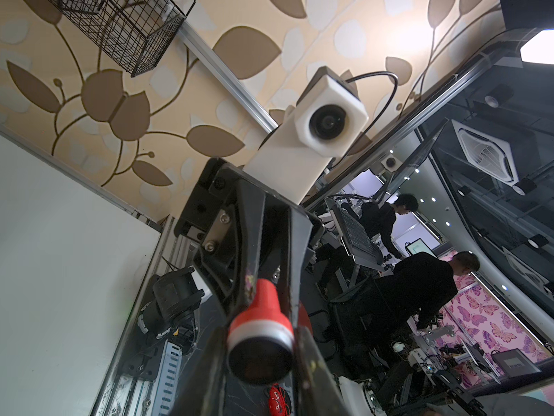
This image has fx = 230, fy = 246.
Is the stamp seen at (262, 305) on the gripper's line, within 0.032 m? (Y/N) Y
